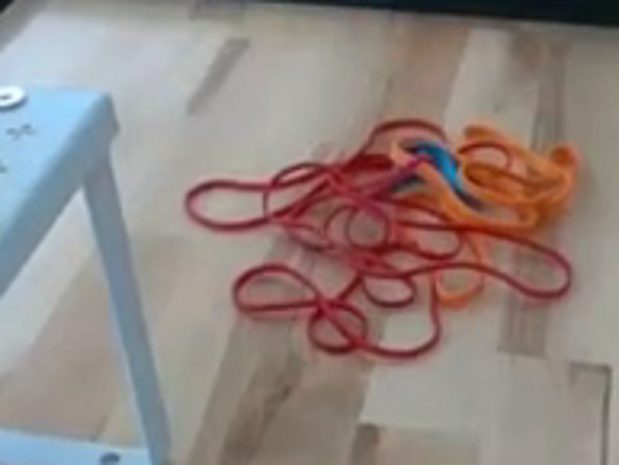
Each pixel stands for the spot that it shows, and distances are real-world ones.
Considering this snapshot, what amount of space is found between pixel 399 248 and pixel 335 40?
0.196 m

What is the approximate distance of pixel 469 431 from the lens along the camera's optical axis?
35.6 centimetres

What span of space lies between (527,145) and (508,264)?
0.306 ft

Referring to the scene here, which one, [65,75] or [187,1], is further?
[187,1]

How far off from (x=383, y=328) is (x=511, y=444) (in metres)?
0.075

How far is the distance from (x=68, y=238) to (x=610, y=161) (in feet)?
0.814

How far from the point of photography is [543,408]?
0.362m

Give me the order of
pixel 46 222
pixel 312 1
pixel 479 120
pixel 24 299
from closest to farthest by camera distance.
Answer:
pixel 46 222
pixel 24 299
pixel 479 120
pixel 312 1

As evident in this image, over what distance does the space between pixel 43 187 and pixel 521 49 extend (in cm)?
38.2

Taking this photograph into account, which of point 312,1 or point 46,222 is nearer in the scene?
point 46,222

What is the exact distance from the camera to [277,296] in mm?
423

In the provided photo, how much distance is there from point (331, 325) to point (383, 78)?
19.5 cm

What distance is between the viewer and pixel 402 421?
362mm

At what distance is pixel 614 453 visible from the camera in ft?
1.124

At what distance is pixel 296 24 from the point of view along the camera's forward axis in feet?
2.019

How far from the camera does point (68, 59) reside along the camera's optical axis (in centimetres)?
59.8

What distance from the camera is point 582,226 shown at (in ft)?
1.466

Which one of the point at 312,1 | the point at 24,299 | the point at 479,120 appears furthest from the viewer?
the point at 312,1

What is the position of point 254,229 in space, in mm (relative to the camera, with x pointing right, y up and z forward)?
(-22, 0, 460)

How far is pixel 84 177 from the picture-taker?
27.1 cm

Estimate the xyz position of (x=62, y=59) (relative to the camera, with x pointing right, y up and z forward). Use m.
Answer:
(-0.132, 0.092, 0.598)

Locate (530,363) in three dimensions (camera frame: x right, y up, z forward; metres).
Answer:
(0.083, -0.049, 0.381)

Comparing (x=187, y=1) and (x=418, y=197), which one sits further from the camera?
(x=187, y=1)
